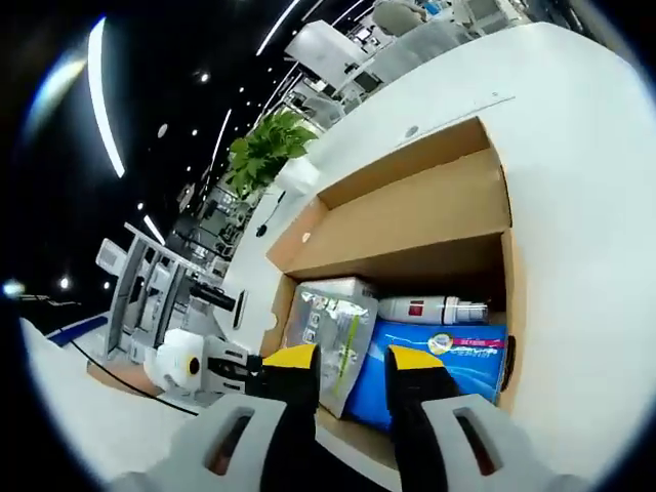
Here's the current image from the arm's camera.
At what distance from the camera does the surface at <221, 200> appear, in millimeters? 5145 millimeters.
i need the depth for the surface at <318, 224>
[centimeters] 37.5 centimeters.
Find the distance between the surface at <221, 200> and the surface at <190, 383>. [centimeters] 607.3 centimeters.
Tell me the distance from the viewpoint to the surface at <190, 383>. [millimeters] 172 millimeters.
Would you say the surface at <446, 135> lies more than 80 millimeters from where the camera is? Yes.
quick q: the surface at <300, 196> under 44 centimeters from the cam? No.
